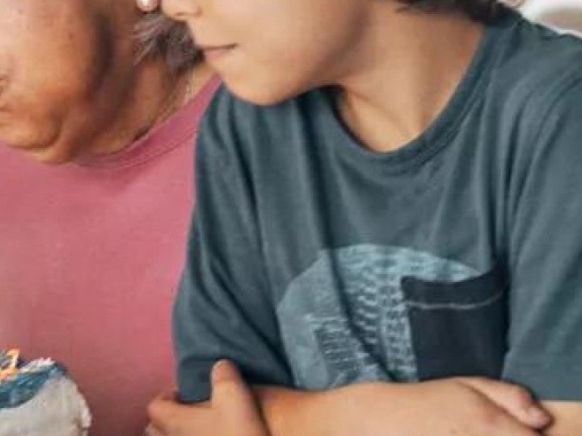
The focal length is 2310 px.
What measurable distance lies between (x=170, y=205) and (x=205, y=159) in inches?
11.9

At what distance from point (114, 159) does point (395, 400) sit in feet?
1.72

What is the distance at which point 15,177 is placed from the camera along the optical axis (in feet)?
6.33

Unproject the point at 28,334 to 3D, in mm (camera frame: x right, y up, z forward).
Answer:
(-217, -97, 1912)

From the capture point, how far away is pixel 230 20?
1427mm

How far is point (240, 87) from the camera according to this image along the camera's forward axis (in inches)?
56.9

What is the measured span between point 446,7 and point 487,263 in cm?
16

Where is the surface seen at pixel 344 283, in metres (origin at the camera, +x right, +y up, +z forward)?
(0.03, -0.04, 1.50)

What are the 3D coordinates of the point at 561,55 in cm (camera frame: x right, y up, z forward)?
(16, 10, 143)

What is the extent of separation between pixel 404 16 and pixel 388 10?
1cm

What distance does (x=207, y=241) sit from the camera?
1571mm

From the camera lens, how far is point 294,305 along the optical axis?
1522 mm

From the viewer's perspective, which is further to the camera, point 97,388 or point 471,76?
point 97,388

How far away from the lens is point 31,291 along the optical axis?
6.27 feet

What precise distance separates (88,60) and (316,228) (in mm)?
341

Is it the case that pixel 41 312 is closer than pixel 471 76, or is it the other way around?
pixel 471 76

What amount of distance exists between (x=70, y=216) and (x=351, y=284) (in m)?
0.47

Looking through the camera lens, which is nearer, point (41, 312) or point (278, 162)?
point (278, 162)

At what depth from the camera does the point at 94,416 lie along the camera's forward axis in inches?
72.4

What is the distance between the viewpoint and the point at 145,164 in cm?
188

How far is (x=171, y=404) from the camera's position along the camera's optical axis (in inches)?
60.4
